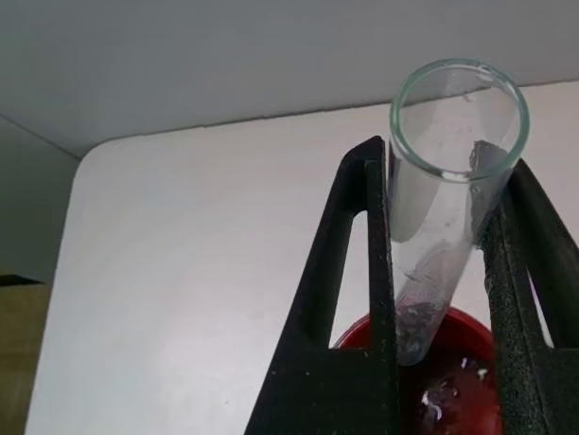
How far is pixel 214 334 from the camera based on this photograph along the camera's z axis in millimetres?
385

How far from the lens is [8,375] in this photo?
4.808 ft

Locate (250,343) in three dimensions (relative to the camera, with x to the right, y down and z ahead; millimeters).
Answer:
(-21, 74, 373)

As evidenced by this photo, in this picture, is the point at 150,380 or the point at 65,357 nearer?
the point at 150,380

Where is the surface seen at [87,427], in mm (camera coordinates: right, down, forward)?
(-120, 127, 399)

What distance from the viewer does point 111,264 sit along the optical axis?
43.2 centimetres

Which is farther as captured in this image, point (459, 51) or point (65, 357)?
point (65, 357)

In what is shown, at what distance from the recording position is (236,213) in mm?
407

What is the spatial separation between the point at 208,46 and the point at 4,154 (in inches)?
9.86

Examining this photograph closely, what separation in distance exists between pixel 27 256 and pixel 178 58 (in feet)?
1.971

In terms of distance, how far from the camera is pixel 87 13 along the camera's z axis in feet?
1.047

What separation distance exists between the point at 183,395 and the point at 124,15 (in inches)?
8.55

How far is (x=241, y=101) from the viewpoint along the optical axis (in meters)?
0.402

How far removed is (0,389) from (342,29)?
140.1 cm

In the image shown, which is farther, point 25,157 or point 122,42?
point 25,157

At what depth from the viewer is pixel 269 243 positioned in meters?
0.390

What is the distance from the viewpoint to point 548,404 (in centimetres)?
7.0
